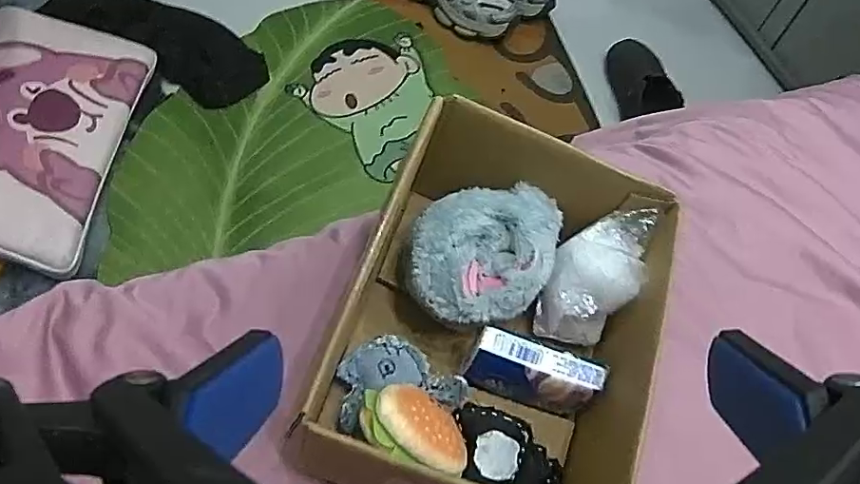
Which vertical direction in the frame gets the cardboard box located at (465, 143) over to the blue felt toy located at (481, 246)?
Down.

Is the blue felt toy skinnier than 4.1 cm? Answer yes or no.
No.

